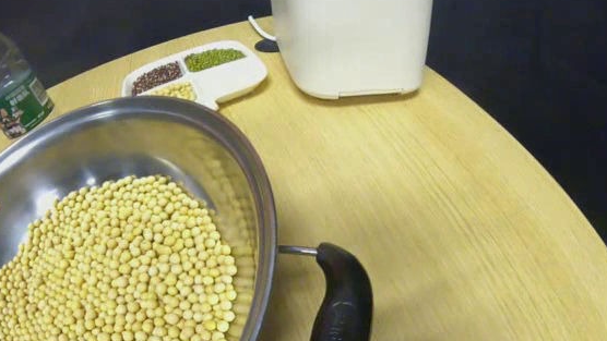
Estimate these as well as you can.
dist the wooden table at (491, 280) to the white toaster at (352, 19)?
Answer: approximately 23.1 cm
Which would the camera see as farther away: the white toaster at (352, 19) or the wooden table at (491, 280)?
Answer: the white toaster
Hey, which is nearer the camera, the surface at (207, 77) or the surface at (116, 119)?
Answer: the surface at (116, 119)
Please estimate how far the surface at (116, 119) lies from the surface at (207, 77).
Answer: approximately 15.4 cm
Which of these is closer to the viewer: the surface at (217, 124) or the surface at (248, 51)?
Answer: the surface at (217, 124)
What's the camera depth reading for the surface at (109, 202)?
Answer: approximately 22.1 cm
